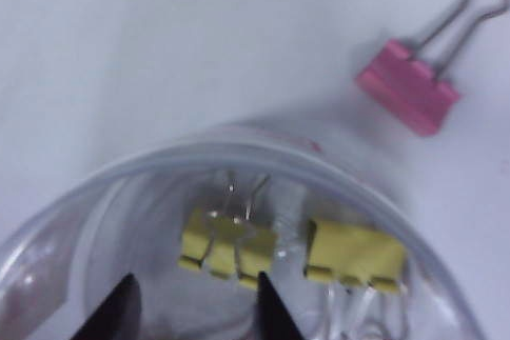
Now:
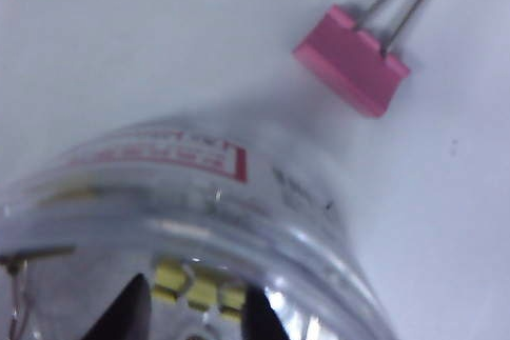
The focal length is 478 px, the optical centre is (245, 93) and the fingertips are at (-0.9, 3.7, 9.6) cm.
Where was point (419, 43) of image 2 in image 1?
[468, 71]
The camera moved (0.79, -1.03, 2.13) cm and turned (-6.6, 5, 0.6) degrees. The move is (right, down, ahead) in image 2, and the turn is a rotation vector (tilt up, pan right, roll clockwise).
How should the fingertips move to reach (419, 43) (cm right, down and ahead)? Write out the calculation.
Same point in image 1: (468, 71)
Lens distortion: small
Without the rotation = (468, 71) rotated by (6.6, -5, -0.6) degrees = (421, 15)
Parallax in y = 15 − 43 = -28 px
Pixels from centre = 15 − 93 = -78 px
Depth = (focal length × move down − pixels from centre × move ahead) ÷ parallax = (478 × (-1.03) − (-78) × 2.13) ÷ (-28) = (-492.34 − (-166.14)) ÷ (-28) = -326.2 ÷ (-28) = 11.7 cm
Right of the camera = (x − centre x) × depth ÷ focal length = (419 − 245) × 11.7 ÷ 478 = 4.3 cm
Down from the camera = (y − centre y) × depth ÷ focal length = (43 − 93) × 11.7 ÷ 478 = -1.2 cm
From the fingertips = (right, down, depth) − fingertips = (4.3, -1.2, 11.7) − (-0.9, 3.7, 9.6) = (5.2, -4.9, 2.1) cm
Between the fingers? no
